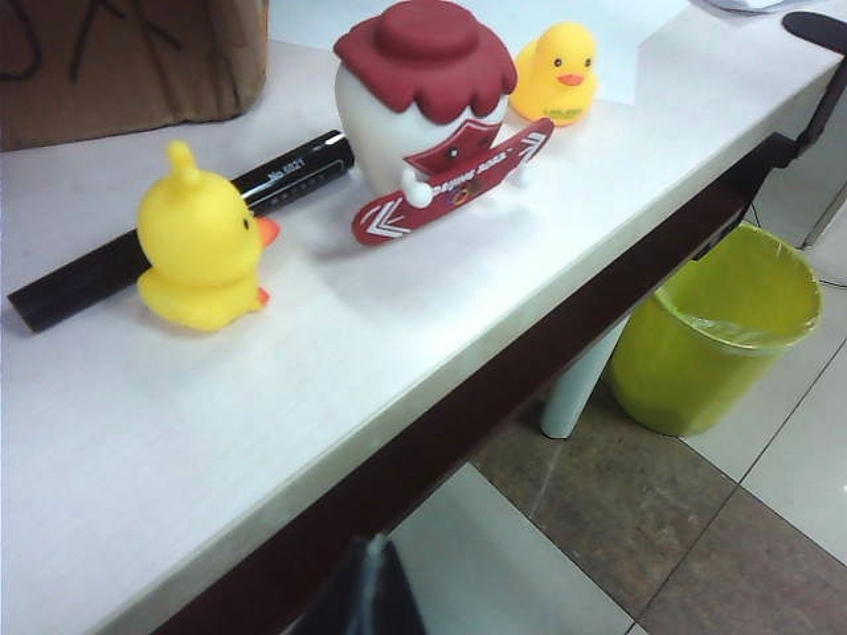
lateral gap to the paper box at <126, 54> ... 4.7 in left
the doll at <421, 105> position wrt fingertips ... 0.1 in right, 1.8 in up, 5.6 in forward
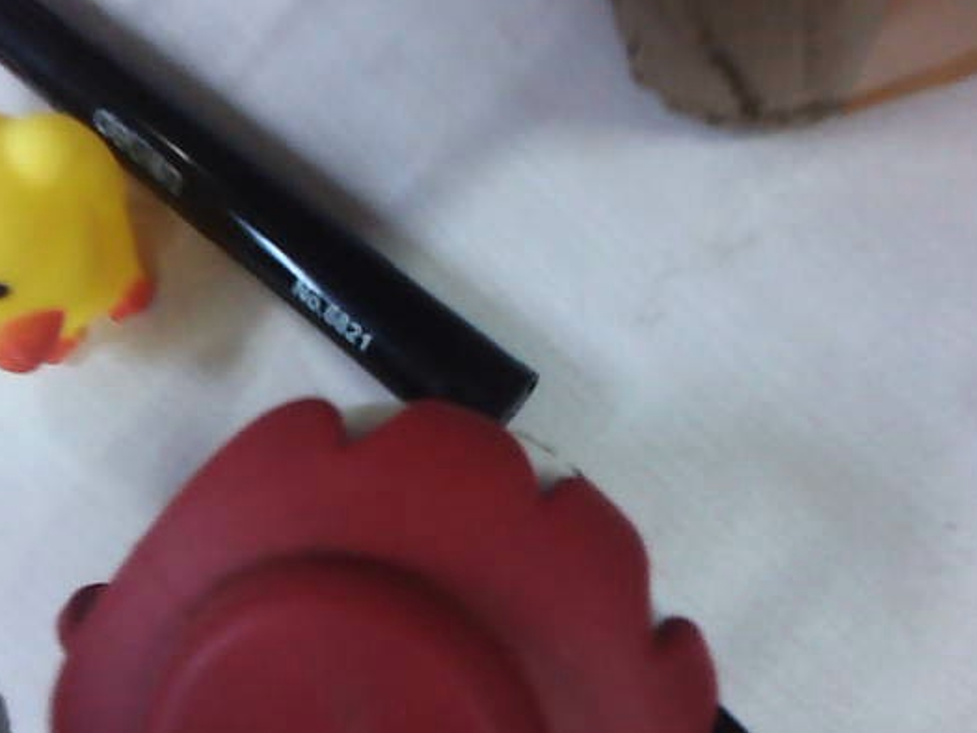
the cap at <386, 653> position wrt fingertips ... 0.3 in right, 0.9 in up, 0.5 in back
